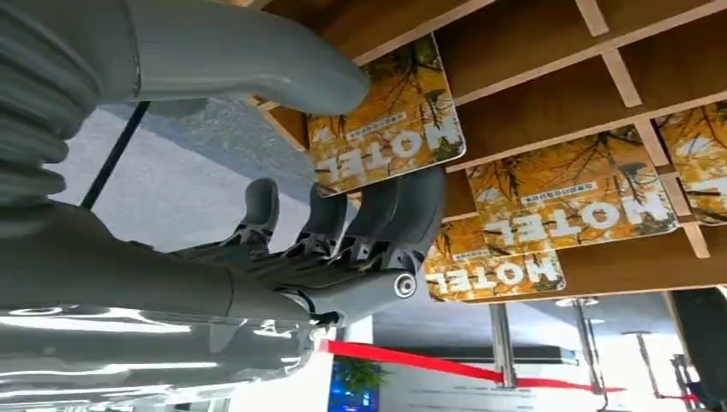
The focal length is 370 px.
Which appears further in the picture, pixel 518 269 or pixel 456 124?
pixel 518 269

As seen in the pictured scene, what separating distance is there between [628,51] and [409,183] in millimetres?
83

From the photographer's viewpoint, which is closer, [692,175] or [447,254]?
[692,175]

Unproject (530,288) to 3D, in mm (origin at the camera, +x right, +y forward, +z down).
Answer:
(70, 155, 34)

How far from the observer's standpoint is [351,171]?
127mm

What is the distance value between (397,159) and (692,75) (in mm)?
90

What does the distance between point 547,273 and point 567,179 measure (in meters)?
0.04

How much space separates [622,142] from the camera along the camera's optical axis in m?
0.13

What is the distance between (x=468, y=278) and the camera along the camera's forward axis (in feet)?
0.54

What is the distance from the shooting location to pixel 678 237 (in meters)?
0.16

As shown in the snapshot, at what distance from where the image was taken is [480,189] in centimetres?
14.6

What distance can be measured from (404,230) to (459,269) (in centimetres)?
5.5

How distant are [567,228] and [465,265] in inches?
1.82

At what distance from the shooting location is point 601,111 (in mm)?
116

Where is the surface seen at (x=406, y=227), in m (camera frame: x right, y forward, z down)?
(0.014, 0.124, 0.006)

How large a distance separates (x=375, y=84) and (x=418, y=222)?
0.05 meters

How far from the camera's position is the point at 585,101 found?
0.12 metres

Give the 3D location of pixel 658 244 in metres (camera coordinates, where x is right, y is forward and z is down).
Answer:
(0.132, 0.164, 0.016)

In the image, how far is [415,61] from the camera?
120 millimetres

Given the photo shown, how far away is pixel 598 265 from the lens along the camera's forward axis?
0.559ft

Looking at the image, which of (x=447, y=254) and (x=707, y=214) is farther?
(x=447, y=254)
